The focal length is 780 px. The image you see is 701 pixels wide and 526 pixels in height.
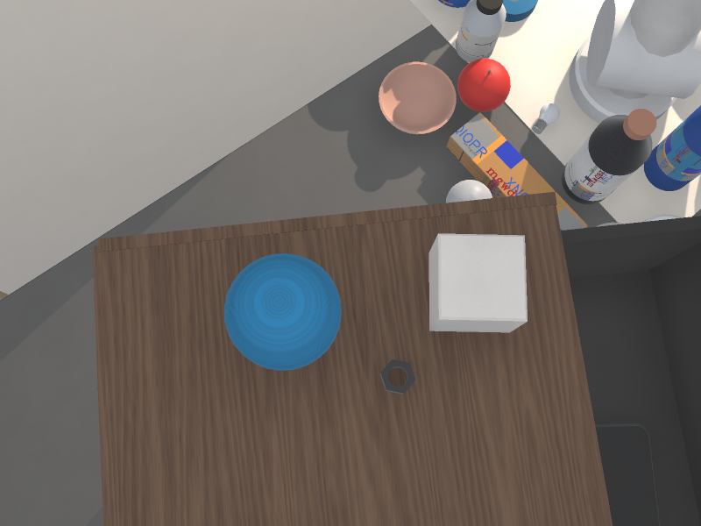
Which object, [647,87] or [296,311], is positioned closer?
[296,311]

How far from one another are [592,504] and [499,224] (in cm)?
15.3

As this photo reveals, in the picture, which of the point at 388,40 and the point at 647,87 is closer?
the point at 647,87

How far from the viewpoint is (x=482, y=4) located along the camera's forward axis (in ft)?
2.961

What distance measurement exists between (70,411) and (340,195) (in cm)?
41.1

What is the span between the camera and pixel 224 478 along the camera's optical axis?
396mm

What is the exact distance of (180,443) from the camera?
400 mm

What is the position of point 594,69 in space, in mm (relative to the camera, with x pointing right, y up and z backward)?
(292, 231, -926)

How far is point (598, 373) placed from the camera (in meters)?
0.576

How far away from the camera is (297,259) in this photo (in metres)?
0.376

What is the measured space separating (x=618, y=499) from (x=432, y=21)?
0.683 meters

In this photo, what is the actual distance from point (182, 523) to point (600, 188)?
67.8 centimetres

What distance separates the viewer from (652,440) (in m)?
0.566

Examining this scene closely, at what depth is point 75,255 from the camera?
94.7 centimetres

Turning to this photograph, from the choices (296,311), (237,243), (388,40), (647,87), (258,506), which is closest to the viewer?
(296,311)

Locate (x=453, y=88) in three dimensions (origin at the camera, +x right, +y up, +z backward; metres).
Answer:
(0.129, 0.217, -0.969)

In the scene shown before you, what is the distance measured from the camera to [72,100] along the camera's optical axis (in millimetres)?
1218
